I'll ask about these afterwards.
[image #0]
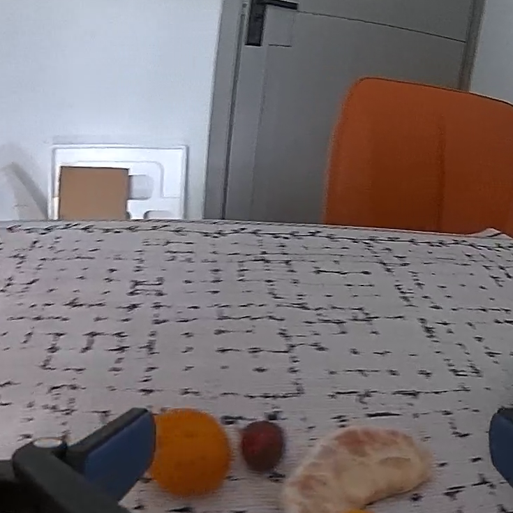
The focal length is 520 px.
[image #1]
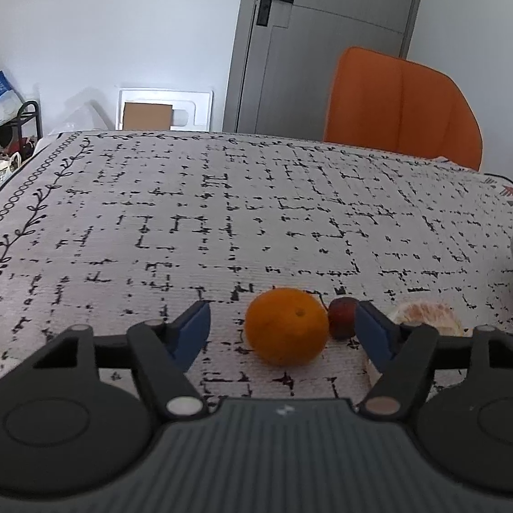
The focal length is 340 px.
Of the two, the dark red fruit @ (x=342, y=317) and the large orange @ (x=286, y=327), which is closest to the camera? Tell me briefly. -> The large orange is nearer.
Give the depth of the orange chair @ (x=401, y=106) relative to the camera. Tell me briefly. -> The camera is 761 millimeters from the orange chair @ (x=401, y=106).
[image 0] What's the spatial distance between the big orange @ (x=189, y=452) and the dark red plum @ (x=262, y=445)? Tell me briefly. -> About 40 millimeters, straight-line.
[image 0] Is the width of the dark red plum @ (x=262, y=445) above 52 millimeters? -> nope
